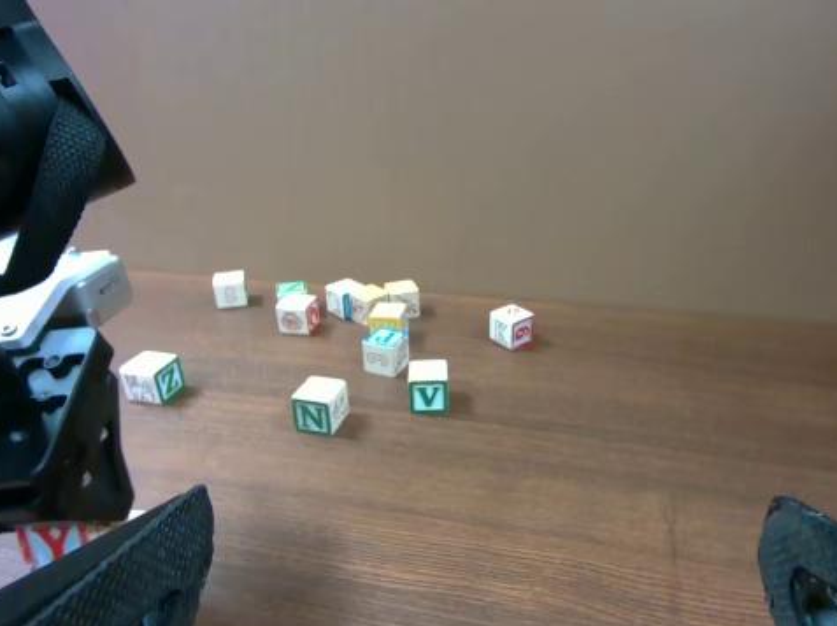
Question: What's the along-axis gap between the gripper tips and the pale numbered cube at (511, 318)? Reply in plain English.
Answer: In the pointing direction, the distance still to close between the jaws and the pale numbered cube at (511, 318) is 0.410 metres.

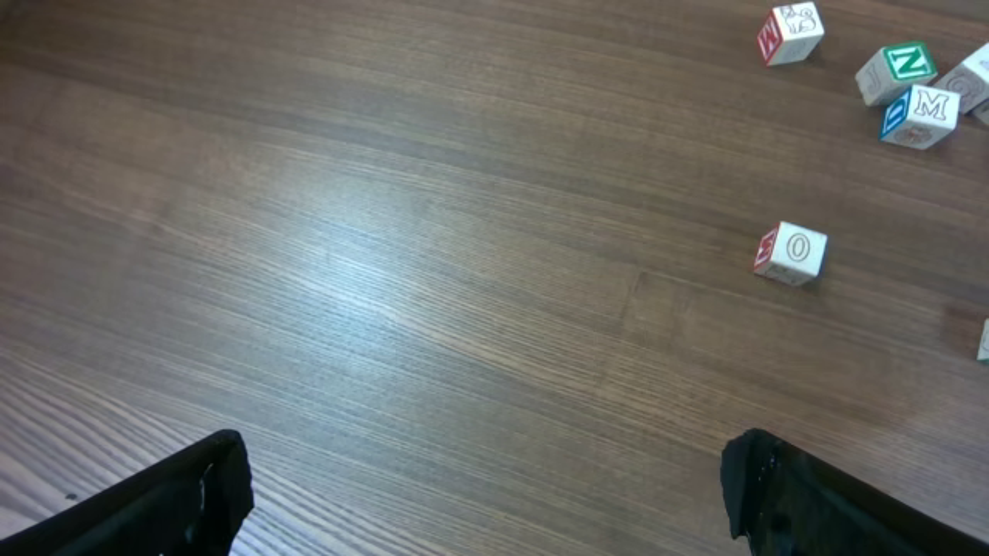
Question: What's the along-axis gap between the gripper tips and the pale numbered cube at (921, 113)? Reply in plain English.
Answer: In the pointing direction, the distance still to close between the jaws and the pale numbered cube at (921, 113) is 0.299 metres.

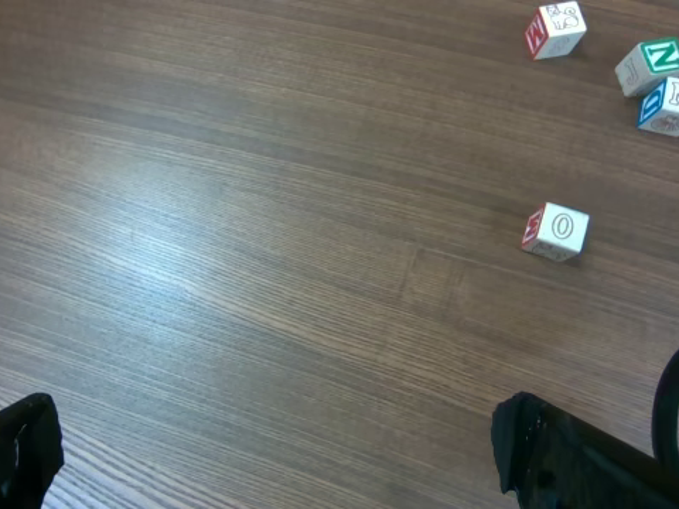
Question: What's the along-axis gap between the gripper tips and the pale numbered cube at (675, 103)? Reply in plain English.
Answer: In the pointing direction, the distance still to close between the jaws and the pale numbered cube at (675, 103) is 0.287 metres.

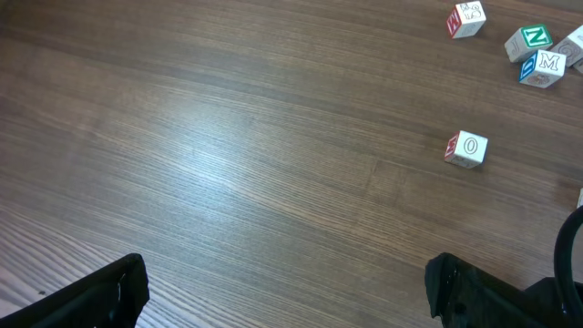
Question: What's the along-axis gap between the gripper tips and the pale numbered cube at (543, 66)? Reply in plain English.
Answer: In the pointing direction, the distance still to close between the jaws and the pale numbered cube at (543, 66) is 0.287 metres.

